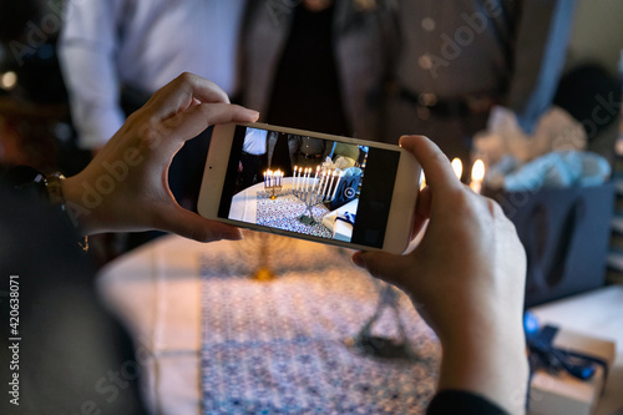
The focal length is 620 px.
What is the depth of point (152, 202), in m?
0.42
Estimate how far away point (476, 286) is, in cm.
32.1
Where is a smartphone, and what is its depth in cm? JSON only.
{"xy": [310, 186], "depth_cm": 41.6}
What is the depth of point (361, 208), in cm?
40.3
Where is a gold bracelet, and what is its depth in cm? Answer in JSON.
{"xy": [60, 200], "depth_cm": 41.6}
